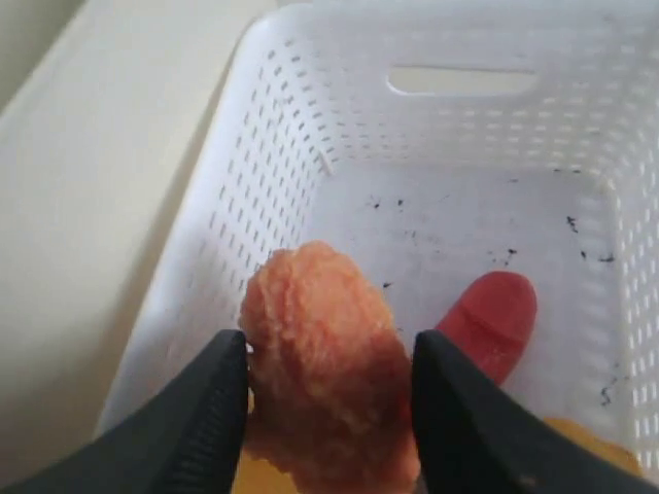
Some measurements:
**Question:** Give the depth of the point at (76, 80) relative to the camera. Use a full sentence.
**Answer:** Seen from the camera, the point at (76, 80) lies at a depth of 11.3 cm.

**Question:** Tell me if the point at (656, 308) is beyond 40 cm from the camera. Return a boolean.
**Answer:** False

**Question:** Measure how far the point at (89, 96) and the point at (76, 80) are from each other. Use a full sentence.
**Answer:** Going straight from the point at (89, 96) to the point at (76, 80) covers 0.5 cm.

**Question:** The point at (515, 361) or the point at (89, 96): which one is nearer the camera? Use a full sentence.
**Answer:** Between the point at (515, 361) and the point at (89, 96), the one more in the foreground is the point at (89, 96).

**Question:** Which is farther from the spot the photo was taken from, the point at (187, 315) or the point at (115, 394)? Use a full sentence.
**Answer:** Comparing how far the point at (187, 315) and the point at (115, 394) are from the camera, the farther is the point at (187, 315).

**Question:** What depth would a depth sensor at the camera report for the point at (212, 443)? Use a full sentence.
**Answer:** The range from the camera to the point at (212, 443) is 8.9 cm.

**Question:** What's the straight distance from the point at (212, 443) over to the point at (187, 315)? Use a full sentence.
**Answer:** The real-world distance between the point at (212, 443) and the point at (187, 315) is approximately 6.3 cm.

